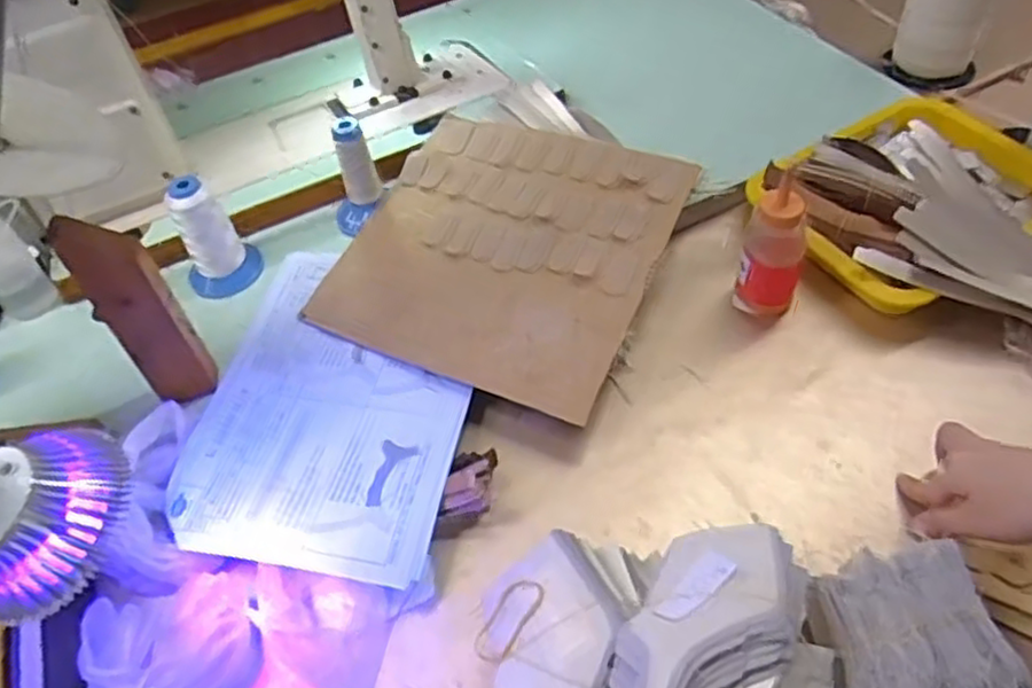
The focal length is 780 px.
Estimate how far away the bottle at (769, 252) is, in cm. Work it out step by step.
Opposite edges: (788, 170), (760, 317)
True span: about 12.7 cm
Span in the image = sqrt((788 - 760)^2 + (317 - 170)^2) = 150 px
Distance = focal length * true span / span in the image = 780 * 12.7 / 150 = 66.0 cm
